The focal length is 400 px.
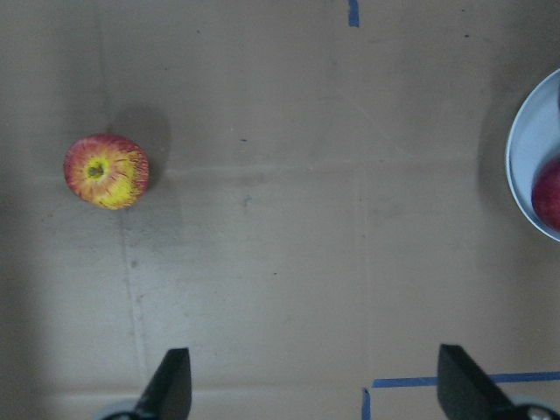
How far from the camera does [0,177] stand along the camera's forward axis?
41.5cm

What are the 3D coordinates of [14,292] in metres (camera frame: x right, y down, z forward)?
(-0.290, 0.092, 0.431)

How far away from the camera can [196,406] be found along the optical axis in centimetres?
44.6

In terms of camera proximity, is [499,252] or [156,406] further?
[499,252]

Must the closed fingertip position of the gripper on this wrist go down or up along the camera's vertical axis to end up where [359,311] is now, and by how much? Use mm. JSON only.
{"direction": "down", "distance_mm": 50}

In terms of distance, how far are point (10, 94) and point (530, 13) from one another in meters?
0.519

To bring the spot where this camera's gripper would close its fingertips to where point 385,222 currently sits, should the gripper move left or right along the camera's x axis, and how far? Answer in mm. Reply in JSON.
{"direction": "right", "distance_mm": 92}

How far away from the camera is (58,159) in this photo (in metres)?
0.412

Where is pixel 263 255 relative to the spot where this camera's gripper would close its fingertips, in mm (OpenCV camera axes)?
(-33, -9, 263)

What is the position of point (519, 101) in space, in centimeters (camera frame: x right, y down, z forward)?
(23.1, -10.4, 39.8)

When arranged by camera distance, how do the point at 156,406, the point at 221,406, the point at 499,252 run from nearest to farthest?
the point at 156,406 < the point at 499,252 < the point at 221,406

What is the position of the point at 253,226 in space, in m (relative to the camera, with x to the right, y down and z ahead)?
(-0.033, 0.020, 0.419)

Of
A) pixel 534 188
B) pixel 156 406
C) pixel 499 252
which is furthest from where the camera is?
pixel 499 252

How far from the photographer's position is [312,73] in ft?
1.305

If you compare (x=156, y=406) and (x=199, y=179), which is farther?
(x=199, y=179)

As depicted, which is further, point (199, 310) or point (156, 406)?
point (199, 310)

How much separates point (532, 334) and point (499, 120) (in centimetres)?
23.0

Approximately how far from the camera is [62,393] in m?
0.446

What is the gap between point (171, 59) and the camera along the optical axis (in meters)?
0.398

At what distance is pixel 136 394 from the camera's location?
445 millimetres

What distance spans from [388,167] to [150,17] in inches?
10.89

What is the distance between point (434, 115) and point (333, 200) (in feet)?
0.426

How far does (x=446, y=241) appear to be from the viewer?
418mm

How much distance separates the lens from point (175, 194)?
16.36 inches

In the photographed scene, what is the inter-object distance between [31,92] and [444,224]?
17.29 inches

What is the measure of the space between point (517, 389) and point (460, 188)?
23.3 centimetres

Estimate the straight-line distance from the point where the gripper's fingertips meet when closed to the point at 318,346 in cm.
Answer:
29.1
